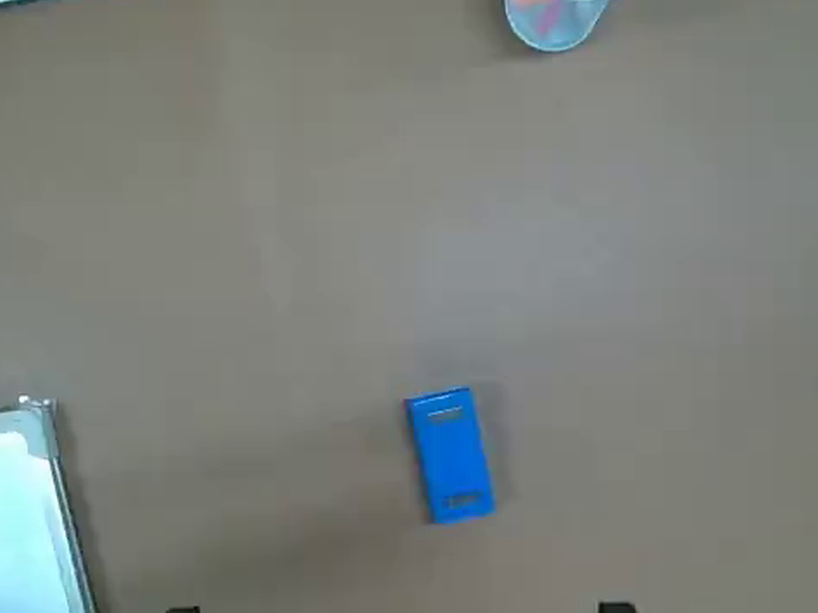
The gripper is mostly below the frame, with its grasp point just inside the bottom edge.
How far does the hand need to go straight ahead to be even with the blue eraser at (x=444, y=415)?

39.6 centimeters

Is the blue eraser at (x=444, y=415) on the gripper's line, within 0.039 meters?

Yep

